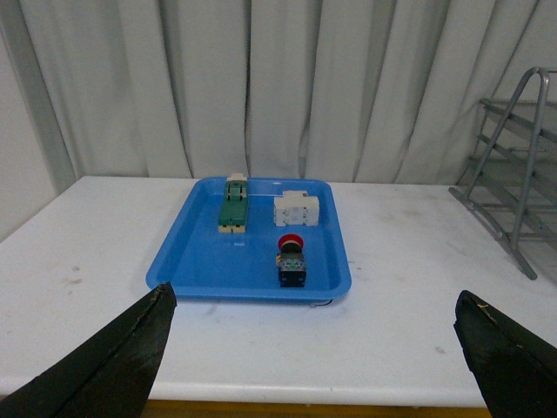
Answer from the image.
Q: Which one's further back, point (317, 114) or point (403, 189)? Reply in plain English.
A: Of point (317, 114) and point (403, 189), the one sitting further away is point (403, 189).
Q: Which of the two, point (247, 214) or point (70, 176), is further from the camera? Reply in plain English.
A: Of point (247, 214) and point (70, 176), the more distant from the viewpoint is point (70, 176).
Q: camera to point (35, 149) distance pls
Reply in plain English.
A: The photo places point (35, 149) at a depth of 24.8 inches.
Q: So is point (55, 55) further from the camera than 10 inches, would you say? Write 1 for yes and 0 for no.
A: 1
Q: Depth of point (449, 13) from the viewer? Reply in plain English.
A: The range from the camera to point (449, 13) is 21.9 inches.
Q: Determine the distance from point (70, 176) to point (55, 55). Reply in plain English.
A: The vector from point (70, 176) to point (55, 55) has a length of 9.5 inches.
